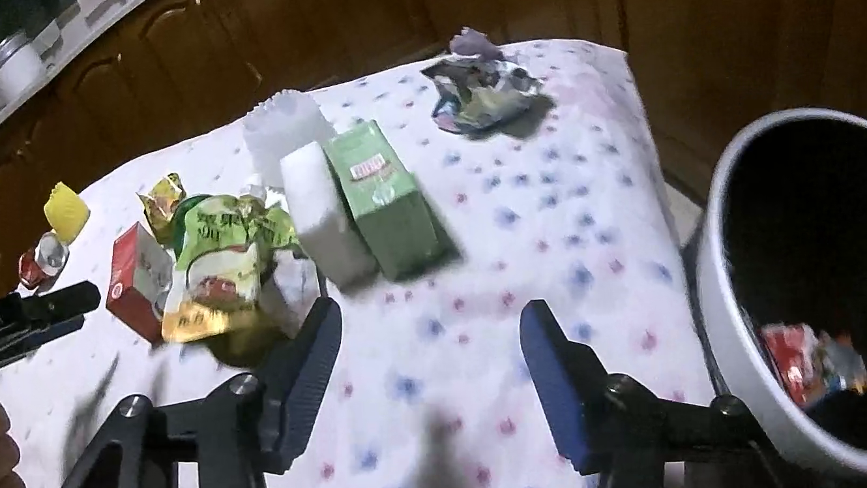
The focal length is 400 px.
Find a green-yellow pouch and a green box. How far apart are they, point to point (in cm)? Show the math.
Green-yellow pouch: at (218, 271), depth ≈ 18.9 cm
Green box: at (387, 199), depth ≈ 18.3 cm
Difference across the image ≈ 9.9 cm
Depth difference = 18.9 − 18.3 = 0.6 cm
Straight-line distance = √(difference across the image² + depth difference²) = √(9.9² + 0.6²) = 9.9 cm
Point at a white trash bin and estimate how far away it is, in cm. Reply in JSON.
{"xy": [739, 251], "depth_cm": 13.1}
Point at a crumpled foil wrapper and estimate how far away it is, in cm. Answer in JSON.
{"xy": [485, 94], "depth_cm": 24.5}
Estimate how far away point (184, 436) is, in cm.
5.8
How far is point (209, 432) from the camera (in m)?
0.058
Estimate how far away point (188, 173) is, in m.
0.394
